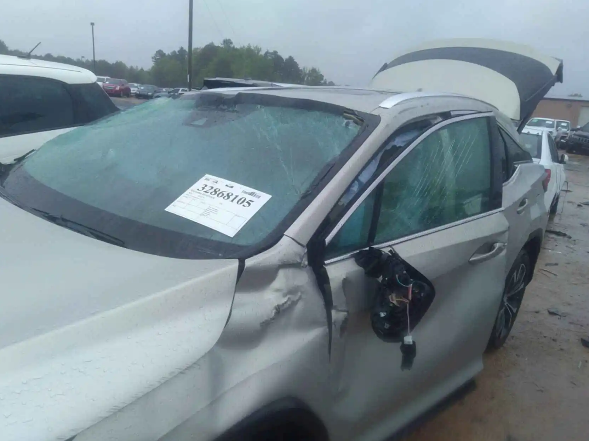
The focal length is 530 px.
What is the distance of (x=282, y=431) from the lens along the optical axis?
1.68 metres

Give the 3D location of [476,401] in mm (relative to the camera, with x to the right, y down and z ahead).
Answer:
(1134, 1132, 3285)

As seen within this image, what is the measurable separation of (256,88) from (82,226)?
1.34 metres

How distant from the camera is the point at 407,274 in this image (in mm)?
1919

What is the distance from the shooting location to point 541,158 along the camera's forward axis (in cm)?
778

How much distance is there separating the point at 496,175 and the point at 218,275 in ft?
6.52

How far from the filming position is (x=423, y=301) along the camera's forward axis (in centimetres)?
200

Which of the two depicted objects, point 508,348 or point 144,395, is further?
point 508,348

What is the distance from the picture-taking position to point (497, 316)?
11.3 feet

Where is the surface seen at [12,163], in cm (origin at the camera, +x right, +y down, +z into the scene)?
(-146, -29, 274)

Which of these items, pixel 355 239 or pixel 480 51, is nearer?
pixel 355 239

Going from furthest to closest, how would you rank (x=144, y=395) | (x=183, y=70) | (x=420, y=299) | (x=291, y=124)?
(x=183, y=70) > (x=291, y=124) > (x=420, y=299) > (x=144, y=395)

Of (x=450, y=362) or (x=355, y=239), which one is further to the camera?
(x=450, y=362)

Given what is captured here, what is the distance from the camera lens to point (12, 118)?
4476mm

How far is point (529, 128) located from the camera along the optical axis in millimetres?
8948

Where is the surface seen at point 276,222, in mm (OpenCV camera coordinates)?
(-62, 7, 1848)

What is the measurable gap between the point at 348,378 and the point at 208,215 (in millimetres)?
780

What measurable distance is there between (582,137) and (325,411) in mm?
24849

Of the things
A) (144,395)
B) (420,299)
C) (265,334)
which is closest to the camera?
(144,395)

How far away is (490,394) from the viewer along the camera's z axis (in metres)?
3.36

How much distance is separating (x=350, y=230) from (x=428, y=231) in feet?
1.84

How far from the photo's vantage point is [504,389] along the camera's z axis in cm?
343

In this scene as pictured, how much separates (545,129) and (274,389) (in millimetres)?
8581
